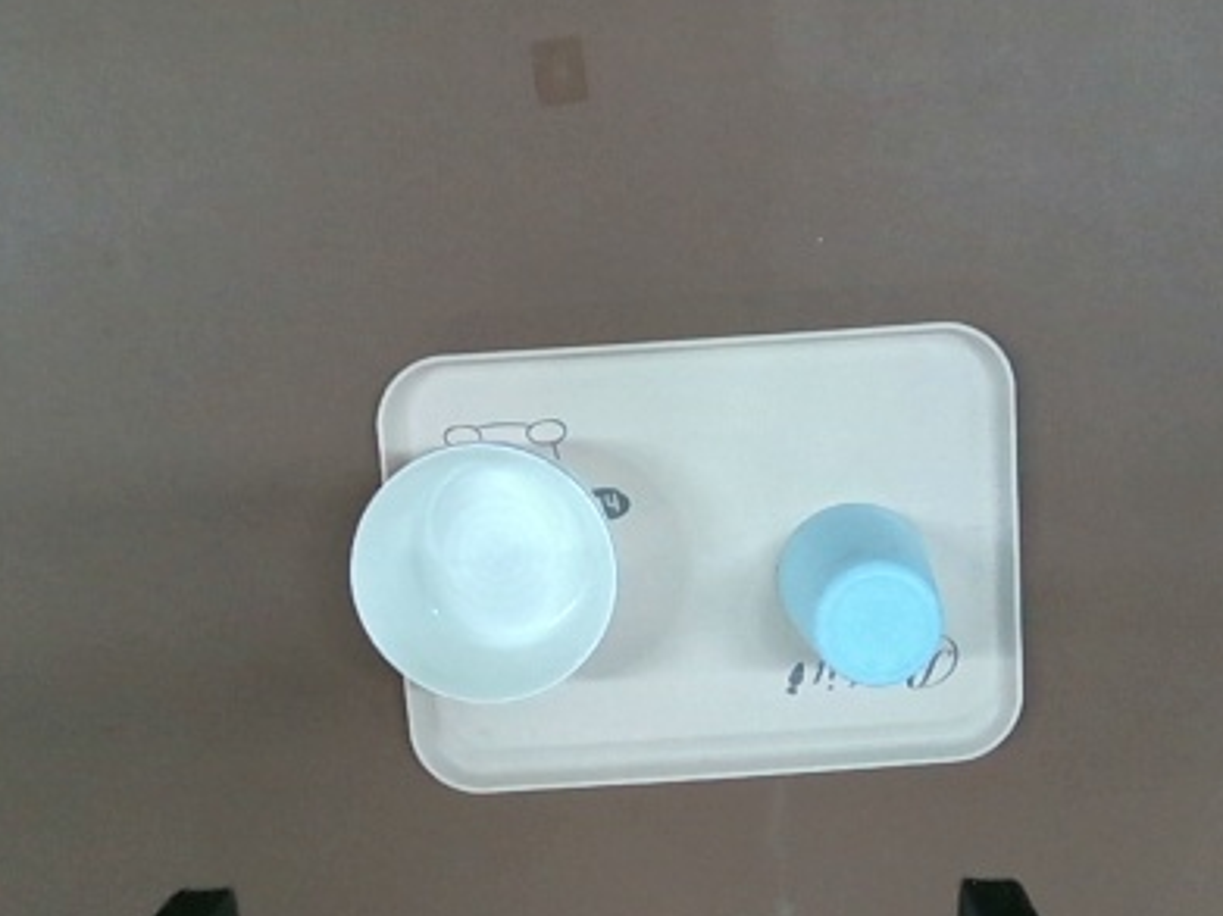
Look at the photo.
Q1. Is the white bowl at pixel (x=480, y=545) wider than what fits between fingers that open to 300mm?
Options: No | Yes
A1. No

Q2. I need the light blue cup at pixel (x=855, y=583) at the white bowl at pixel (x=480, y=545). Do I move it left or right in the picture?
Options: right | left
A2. left

